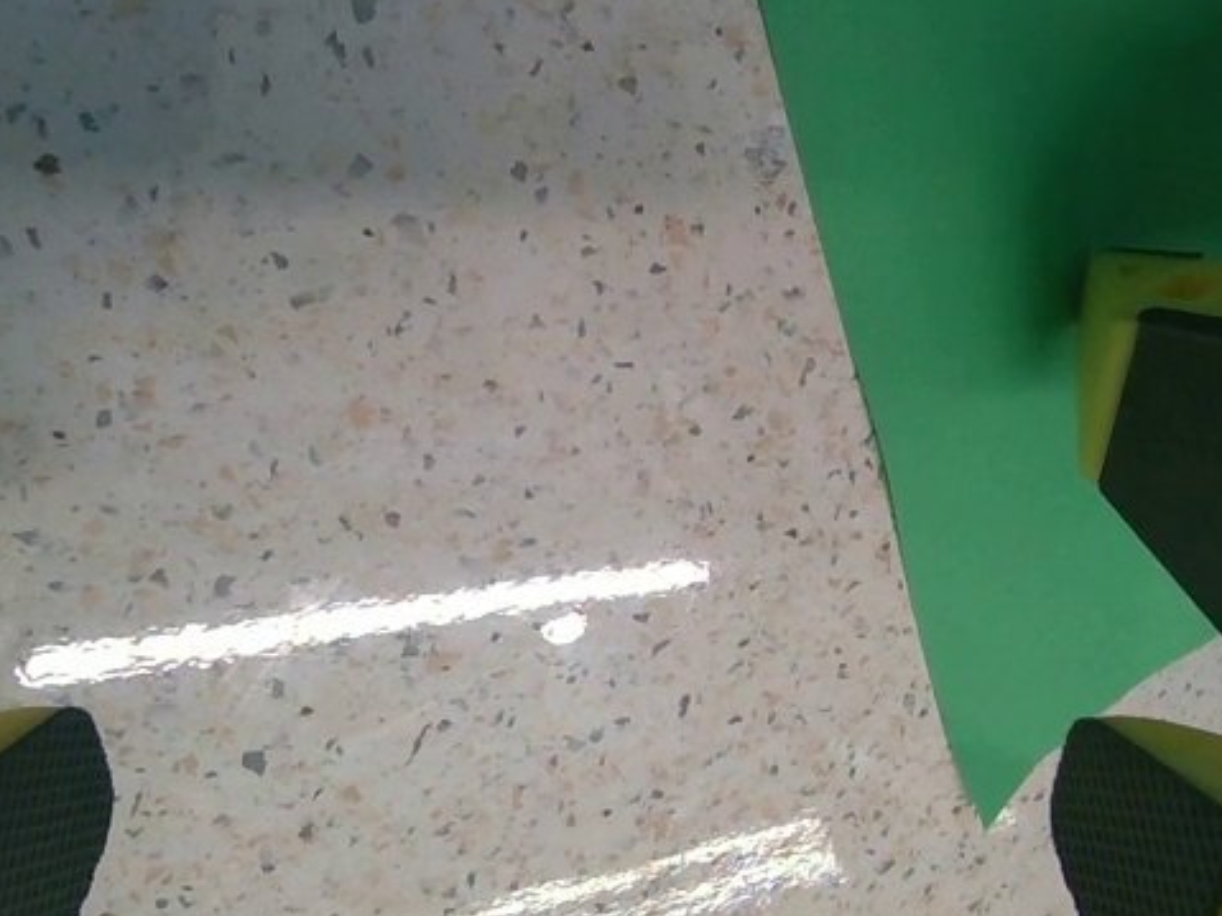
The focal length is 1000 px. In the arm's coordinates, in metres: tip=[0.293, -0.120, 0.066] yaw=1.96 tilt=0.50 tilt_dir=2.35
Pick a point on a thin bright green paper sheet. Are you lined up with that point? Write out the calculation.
Thin bright green paper sheet: pixel (1070, 16)
Going straight down, the gripper lands at: (402, 535)
Gap right in the image ≈ 0.120 m
Gap up in the image ≈ 0.073 m
Image right, in the arm's axes = (cos(yaw), sin(yaw)) = (cos(1.96), sin(1.96)) = (-0.379, 0.925)
Image up, in the arm's axes = (-sin(yaw), cos(yaw)) = (-0.925, -0.379)
Move = gap right · image right + gap up · image up = 0.120 · (-0.379, 0.925) + 0.073 · (-0.925, -0.379) = (-0.113, 0.083) m
Target = tip + move = (0.293, -0.120) + (-0.113, 0.083) = (0.180, -0.037) m
Distance to move = √((-0.113)² + 0.083²) = 0.140 m
Lined up (within 0.02 m)? 0.140 ≥ 0.02, so no
